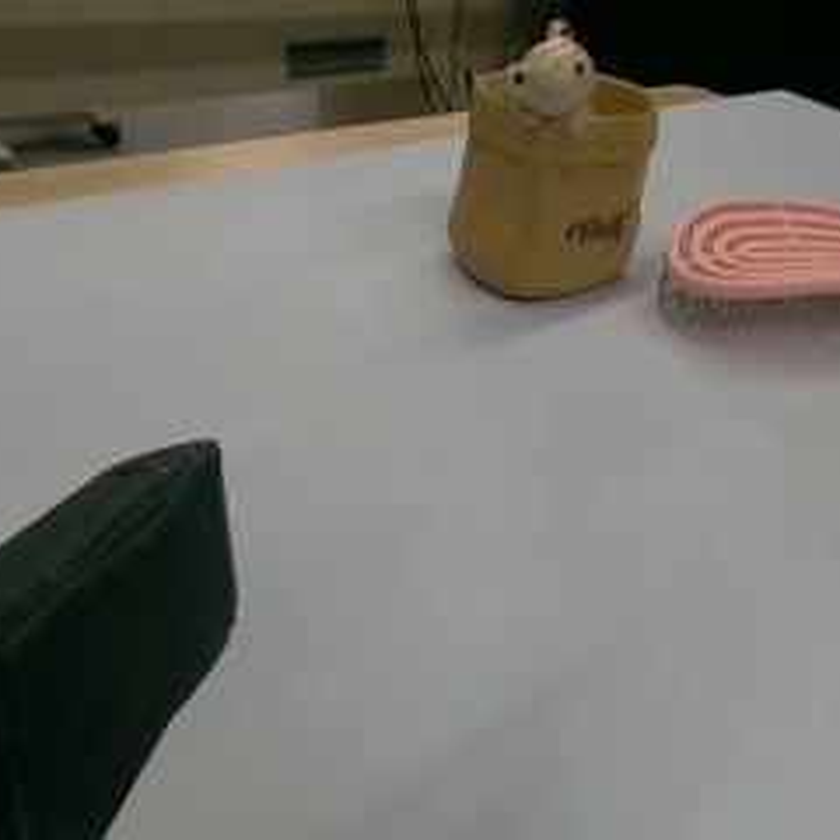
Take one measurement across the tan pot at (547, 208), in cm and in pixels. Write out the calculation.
True span ≈ 7.5 cm
Opposite edges: (462, 167), (637, 202)
Apparent span = √((637 - 462)² + (202 - 167)²) = 178 px
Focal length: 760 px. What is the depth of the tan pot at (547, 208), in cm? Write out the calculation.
Distance from the camera = focal length · true span / apparent span = 760 · 7.5 / 178 = 32.0 cm
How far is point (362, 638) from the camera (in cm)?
18.7
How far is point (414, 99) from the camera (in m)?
1.70
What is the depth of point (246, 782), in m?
0.16
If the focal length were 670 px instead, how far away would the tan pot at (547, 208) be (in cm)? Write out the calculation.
Distance from the camera = focal length · true span / apparent span = 670 · 7.5 / 178 = 28.2 cm
